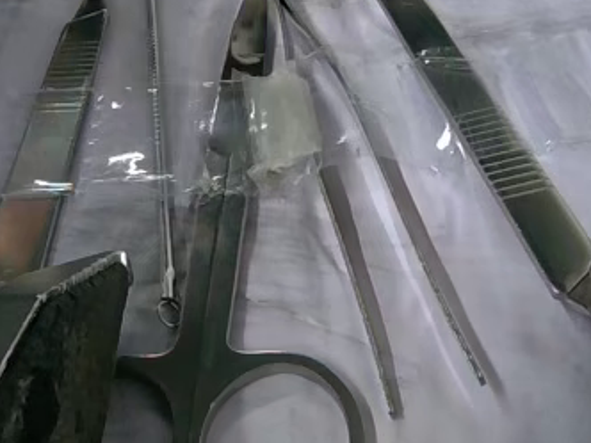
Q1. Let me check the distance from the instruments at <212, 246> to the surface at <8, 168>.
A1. 1.7 inches

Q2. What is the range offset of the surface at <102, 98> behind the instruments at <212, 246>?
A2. 1.0 inches

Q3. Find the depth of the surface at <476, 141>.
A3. 4.5 inches

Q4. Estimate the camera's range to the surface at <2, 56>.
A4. 5.4 inches

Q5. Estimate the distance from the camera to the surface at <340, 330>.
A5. 3.8 inches

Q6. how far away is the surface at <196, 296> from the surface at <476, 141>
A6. 2.0 inches

